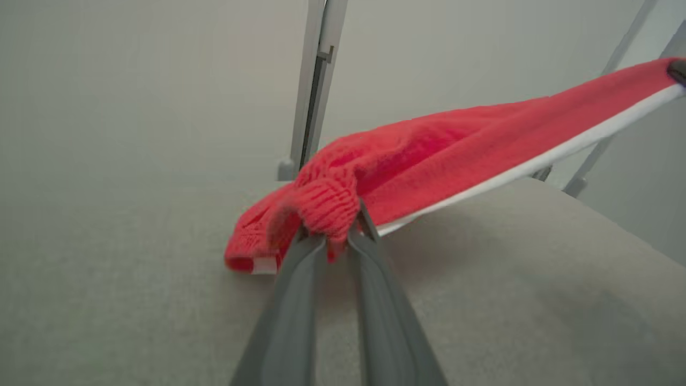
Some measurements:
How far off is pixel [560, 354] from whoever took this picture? 20 centimetres.
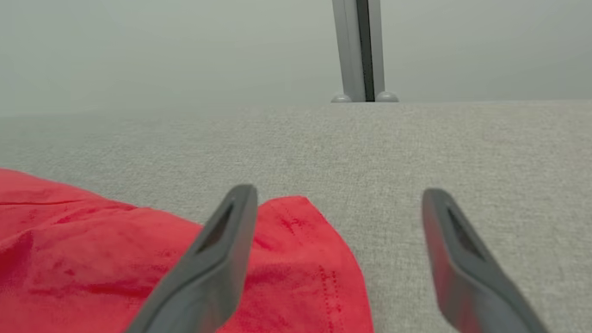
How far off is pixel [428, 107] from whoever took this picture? 37 centimetres.
